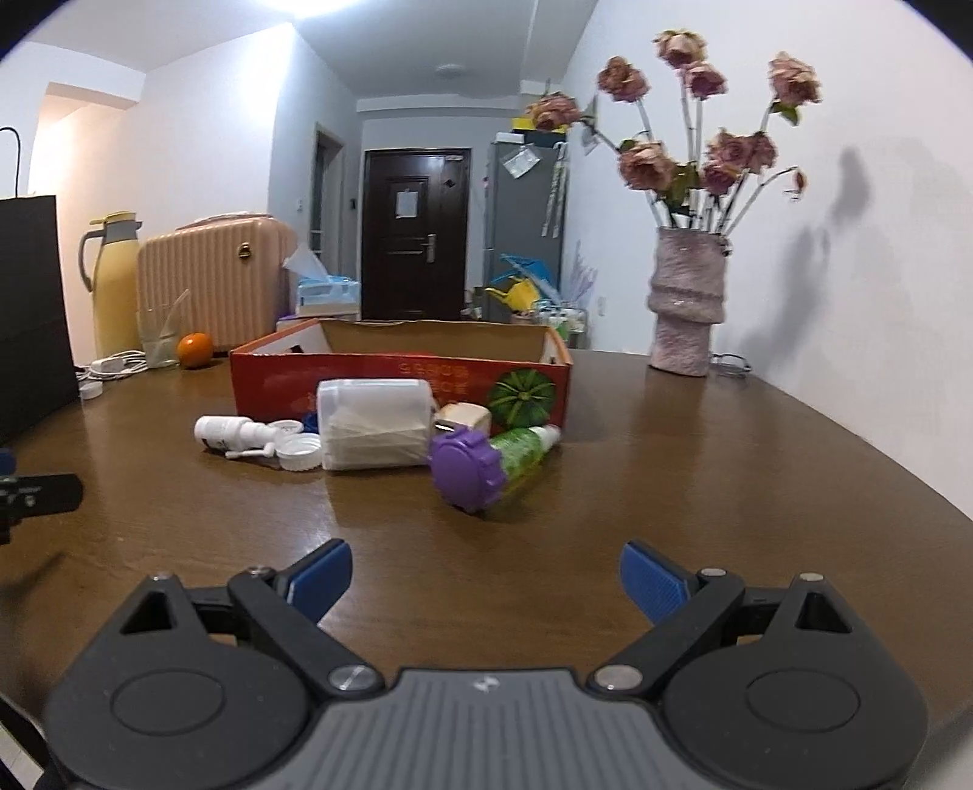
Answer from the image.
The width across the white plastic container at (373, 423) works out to 0.082 metres.
